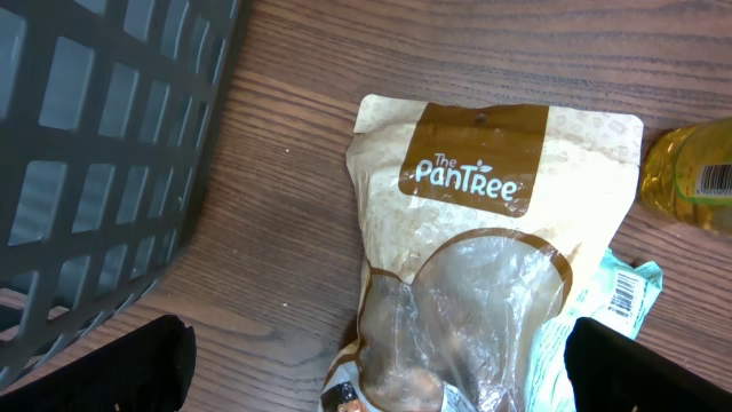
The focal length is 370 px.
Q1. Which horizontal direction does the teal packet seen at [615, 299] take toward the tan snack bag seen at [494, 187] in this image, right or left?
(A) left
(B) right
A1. A

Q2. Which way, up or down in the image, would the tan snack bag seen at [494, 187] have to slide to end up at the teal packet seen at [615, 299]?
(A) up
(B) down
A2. B

